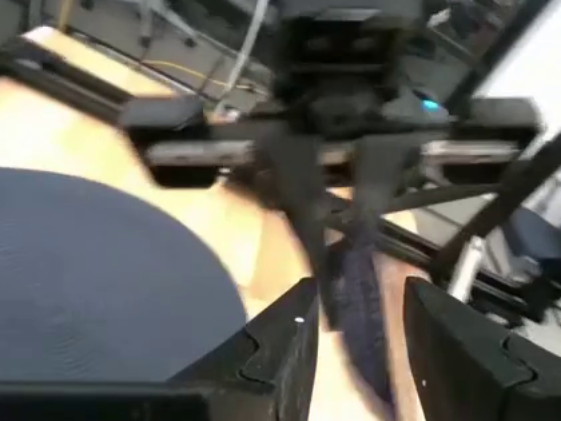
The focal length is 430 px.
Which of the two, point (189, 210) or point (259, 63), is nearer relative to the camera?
point (189, 210)

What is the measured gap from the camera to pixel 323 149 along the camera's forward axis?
202 mm

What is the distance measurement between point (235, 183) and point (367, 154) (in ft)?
1.68

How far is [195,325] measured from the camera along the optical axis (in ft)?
1.52

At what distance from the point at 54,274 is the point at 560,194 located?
111.96 inches

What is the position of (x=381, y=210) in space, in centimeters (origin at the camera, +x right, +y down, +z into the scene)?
(4.2, 0.0, 17.5)

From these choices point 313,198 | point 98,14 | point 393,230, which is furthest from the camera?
point 98,14

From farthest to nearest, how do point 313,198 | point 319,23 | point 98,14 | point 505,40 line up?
1. point 505,40
2. point 98,14
3. point 313,198
4. point 319,23

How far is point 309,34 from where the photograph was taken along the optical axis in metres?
0.17

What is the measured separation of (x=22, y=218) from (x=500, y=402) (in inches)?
19.43

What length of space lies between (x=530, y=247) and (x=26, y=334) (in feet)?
6.77

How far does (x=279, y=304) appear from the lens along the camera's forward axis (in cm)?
8.6

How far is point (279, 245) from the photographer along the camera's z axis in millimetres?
633

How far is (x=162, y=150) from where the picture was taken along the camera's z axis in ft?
0.67

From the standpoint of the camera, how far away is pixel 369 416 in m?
0.48

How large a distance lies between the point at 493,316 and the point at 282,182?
0.78 metres

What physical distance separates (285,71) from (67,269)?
1.129ft

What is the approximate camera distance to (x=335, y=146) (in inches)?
7.91

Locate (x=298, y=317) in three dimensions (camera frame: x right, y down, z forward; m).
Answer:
(0.003, 0.020, 0.079)

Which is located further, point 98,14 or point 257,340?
point 98,14

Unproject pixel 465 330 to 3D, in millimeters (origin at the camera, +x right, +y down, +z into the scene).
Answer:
(33, 21, 73)

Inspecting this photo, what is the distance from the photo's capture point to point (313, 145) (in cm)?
18.3

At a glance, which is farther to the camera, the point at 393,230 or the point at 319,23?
the point at 393,230
